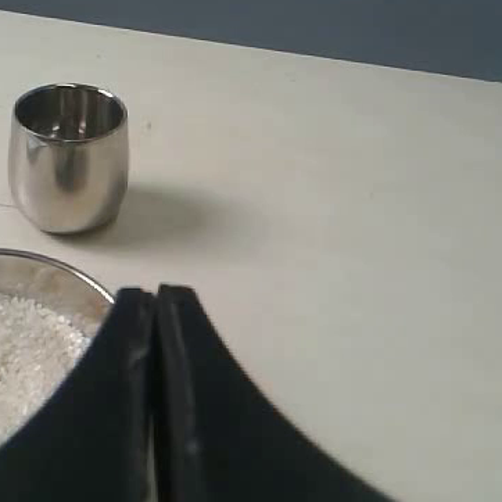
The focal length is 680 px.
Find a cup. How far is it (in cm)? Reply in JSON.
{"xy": [68, 147], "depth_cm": 37.5}
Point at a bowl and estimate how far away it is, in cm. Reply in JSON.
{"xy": [38, 278], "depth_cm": 31.4}
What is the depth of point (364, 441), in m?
0.323
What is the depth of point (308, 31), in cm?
85.6
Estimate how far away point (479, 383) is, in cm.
35.8
